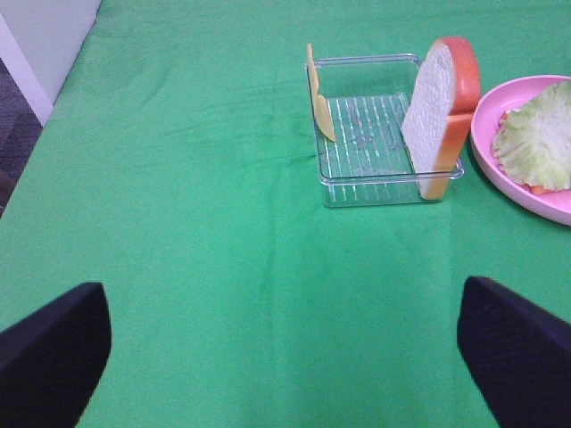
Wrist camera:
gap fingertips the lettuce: 16.9 inches
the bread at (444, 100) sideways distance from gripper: 5.5 inches right
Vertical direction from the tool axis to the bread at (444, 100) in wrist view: up
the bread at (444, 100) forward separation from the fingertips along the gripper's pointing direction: 10.8 inches
